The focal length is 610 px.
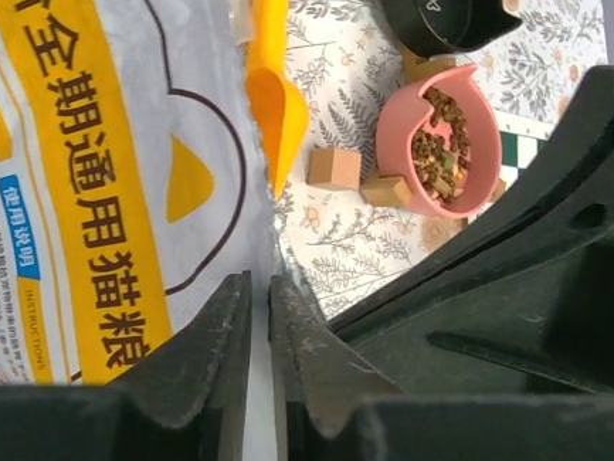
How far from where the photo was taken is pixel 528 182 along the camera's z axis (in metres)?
0.17

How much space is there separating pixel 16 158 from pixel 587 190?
0.551 ft

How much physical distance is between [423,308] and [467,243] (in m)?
0.03

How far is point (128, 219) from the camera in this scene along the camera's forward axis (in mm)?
171

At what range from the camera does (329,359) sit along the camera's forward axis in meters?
0.09

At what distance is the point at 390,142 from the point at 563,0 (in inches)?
15.64

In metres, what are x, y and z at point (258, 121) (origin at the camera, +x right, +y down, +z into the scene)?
(-0.035, -0.079, 0.436)

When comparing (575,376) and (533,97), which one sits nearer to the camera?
(575,376)

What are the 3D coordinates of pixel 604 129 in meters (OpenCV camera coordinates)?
(0.077, -0.026, 0.162)

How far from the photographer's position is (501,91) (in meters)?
0.67

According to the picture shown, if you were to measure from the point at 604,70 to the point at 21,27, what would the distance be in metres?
0.17

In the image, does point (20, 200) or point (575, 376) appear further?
point (20, 200)

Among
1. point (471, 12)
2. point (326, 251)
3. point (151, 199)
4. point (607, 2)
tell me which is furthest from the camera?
point (607, 2)

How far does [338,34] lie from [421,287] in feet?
1.36

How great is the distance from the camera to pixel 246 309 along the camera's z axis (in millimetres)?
120

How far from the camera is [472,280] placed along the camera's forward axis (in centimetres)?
15.1

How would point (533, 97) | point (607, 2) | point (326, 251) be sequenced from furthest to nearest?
point (607, 2) > point (533, 97) > point (326, 251)

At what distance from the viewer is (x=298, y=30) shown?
50.2 cm

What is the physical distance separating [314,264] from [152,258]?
0.34 m

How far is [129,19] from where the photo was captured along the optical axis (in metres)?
0.15

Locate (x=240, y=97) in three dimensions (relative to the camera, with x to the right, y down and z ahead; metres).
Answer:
(-0.016, -0.032, 0.146)

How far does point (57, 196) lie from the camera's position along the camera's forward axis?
7.29 inches
